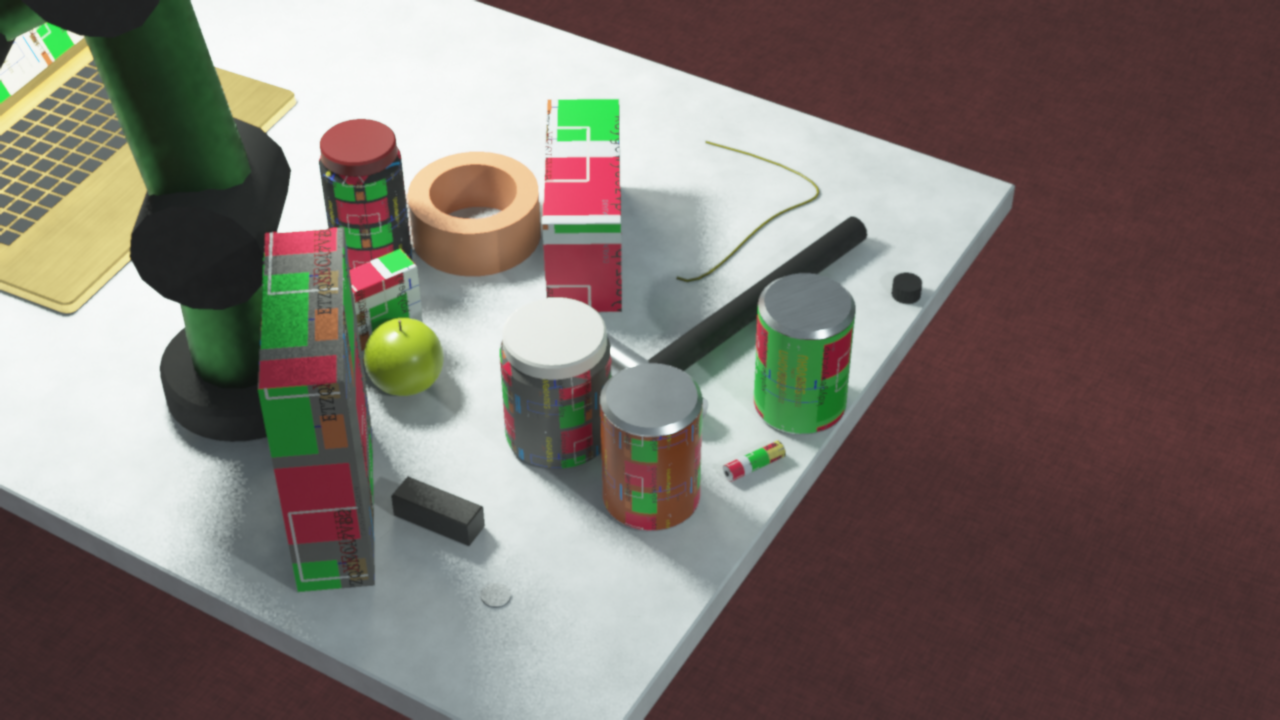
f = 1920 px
what is distance of the box near [317, 408] to the camera
Answer: 1.27 meters
What's the depth of the point at [238, 102] in this frame?
Answer: 1.81 meters
Tell me the distance from the viewpoint to the jar near [554, 381].
Answer: 1.42 meters
Give me the depth of the point at [293, 105].
Answer: 1.82 meters
